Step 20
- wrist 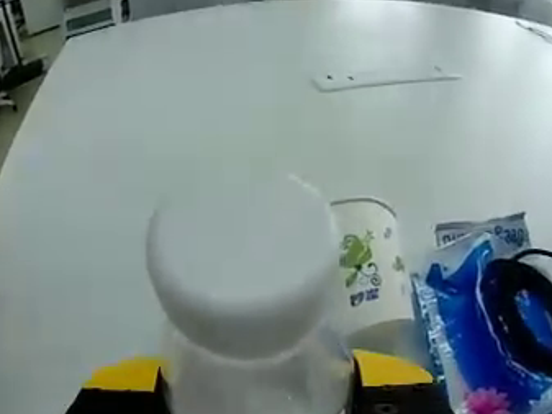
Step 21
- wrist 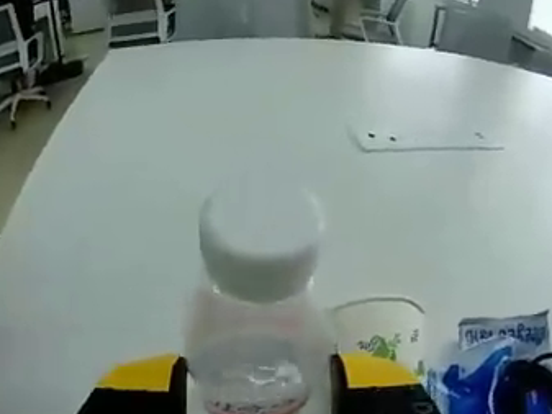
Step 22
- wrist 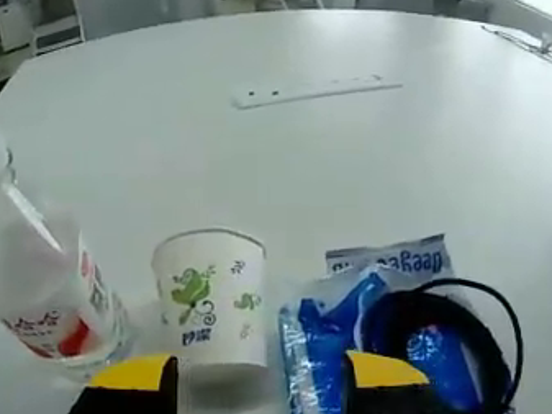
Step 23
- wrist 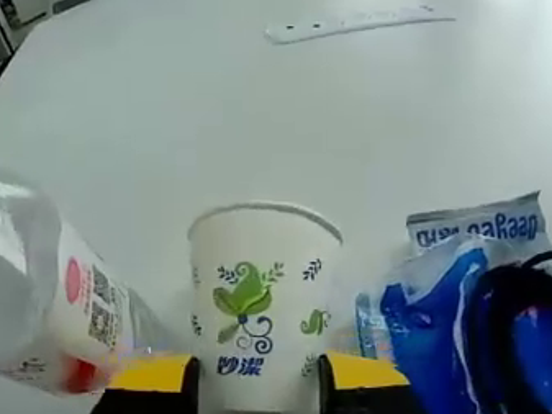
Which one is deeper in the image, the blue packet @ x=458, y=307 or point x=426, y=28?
point x=426, y=28
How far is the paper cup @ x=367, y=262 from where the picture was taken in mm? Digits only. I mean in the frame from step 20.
189
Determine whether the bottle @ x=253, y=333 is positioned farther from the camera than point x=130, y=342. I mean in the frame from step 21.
no
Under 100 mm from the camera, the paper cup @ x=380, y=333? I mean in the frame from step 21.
no
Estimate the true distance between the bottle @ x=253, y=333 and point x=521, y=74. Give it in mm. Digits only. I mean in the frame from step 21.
1465
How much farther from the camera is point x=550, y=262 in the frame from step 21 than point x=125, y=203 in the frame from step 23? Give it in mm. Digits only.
73
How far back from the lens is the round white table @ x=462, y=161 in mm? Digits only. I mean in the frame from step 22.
379
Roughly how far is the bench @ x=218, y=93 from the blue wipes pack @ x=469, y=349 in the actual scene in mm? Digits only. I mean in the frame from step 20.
412
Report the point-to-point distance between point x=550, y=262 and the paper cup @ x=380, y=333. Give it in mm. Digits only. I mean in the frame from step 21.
294
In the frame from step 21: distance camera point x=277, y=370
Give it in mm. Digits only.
101
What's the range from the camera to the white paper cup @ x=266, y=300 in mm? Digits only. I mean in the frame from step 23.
108
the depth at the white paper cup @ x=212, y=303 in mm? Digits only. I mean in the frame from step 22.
172
